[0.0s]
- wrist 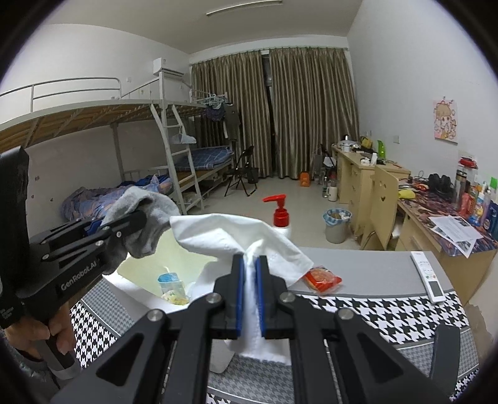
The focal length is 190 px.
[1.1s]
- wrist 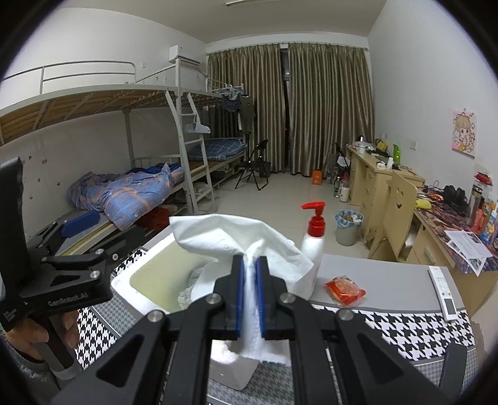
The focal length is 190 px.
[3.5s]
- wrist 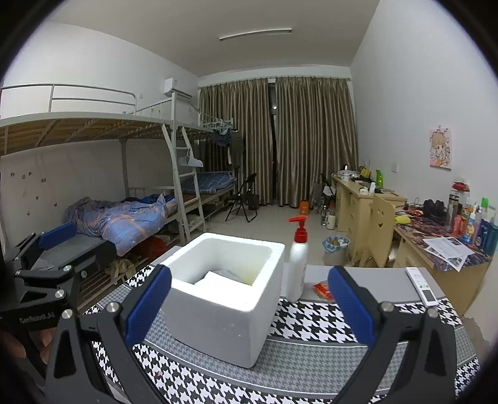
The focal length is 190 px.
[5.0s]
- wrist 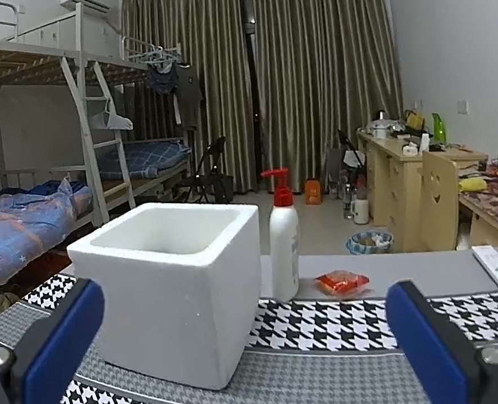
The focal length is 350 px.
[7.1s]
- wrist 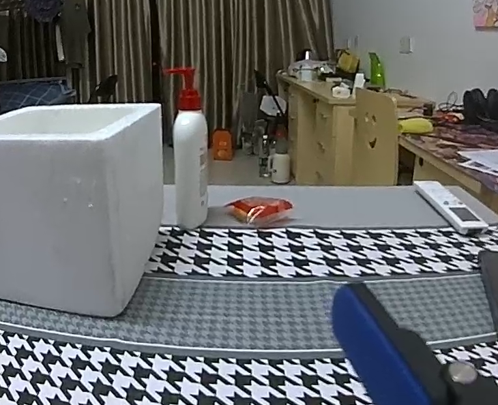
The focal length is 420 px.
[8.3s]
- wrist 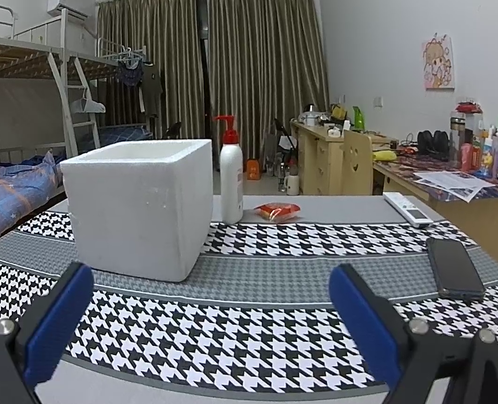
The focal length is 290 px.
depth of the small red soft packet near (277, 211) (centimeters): 54.5
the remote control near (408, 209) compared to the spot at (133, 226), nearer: spot at (133, 226)
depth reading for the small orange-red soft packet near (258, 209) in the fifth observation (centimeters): 53.9
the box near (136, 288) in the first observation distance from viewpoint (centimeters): 17.8
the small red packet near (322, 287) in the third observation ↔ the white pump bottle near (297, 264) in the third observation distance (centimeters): 11.6
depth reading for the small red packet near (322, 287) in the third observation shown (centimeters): 41.2
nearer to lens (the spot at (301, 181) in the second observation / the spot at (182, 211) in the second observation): spot at (182, 211) in the second observation
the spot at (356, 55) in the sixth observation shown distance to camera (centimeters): 248.4
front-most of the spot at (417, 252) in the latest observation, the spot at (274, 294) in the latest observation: spot at (274, 294) in the latest observation
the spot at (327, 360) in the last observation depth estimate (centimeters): 23.7
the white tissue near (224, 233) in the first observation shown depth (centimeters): 12.4
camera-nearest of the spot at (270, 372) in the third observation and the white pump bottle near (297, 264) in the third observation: spot at (270, 372) in the third observation
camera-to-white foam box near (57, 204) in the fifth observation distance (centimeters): 30.1
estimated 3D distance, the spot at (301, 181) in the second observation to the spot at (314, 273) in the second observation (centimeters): 324.6
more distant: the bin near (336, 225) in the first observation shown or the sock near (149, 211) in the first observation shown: bin
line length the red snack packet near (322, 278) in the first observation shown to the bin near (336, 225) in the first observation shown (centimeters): 138.8
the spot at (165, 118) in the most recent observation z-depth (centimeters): 386.4
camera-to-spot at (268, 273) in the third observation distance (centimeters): 25.8
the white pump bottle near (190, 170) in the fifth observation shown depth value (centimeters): 50.0
